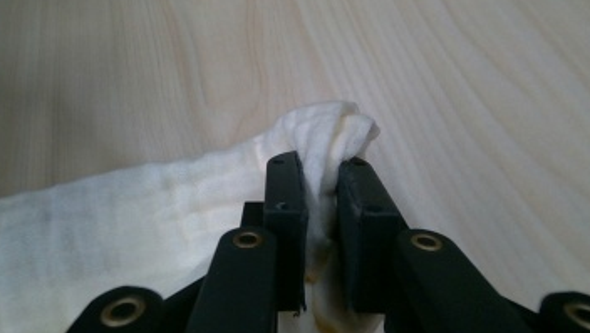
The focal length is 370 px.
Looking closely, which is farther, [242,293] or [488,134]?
[488,134]

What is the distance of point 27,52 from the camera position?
0.190 metres

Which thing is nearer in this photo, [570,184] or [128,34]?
[570,184]

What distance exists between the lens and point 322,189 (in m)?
0.093

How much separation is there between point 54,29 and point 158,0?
60 millimetres

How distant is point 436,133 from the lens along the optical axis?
0.165 metres

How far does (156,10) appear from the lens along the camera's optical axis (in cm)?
20.0

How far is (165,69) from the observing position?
0.598ft

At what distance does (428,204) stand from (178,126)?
0.115 meters

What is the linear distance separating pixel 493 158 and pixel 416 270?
0.120 m

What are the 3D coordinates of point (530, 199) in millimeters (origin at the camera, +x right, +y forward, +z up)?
(95, 151, -13)

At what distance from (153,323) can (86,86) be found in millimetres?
165

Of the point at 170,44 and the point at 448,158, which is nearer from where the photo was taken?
the point at 448,158

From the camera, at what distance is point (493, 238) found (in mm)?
145

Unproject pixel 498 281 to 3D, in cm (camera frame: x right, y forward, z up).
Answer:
(7.5, 13.8, -4.3)

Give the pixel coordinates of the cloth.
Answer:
(93, 231)

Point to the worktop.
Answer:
[468,81]

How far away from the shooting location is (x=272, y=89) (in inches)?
6.92

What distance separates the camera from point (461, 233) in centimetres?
14.6
